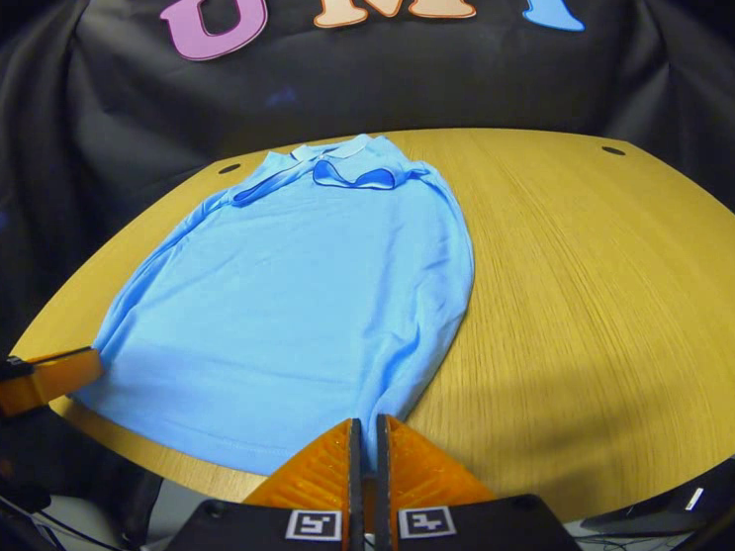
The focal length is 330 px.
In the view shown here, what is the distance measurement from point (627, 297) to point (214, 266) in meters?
0.373

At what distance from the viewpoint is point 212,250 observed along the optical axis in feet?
1.068

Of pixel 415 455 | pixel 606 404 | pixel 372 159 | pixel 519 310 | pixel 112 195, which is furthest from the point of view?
pixel 112 195

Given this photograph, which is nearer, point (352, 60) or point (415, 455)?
point (415, 455)

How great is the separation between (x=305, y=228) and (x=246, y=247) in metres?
0.067

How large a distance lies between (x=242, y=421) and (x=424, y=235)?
223 mm

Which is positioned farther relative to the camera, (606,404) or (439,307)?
(439,307)

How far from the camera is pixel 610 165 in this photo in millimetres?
391

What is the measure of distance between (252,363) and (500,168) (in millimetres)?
410

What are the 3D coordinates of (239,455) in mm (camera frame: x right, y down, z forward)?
(-71, 111, 137)

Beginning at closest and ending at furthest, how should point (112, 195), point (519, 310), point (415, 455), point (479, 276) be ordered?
1. point (415, 455)
2. point (519, 310)
3. point (479, 276)
4. point (112, 195)

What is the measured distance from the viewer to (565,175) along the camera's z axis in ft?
1.192

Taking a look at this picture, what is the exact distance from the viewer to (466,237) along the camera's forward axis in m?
0.262

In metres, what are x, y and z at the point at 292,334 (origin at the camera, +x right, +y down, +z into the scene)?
(-0.052, 0.046, 0.209)

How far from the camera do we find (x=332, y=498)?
0.075 meters

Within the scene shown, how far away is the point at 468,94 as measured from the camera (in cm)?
58.9

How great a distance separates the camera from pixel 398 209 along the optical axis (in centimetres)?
33.5

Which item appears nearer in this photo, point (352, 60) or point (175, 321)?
point (175, 321)

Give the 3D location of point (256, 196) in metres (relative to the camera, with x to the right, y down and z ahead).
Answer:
(-0.160, -0.132, 0.428)

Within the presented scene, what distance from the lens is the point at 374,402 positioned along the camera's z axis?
0.154m

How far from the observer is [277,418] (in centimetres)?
15.6

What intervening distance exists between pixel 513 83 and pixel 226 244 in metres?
0.717

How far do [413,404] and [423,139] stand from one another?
1.891 feet
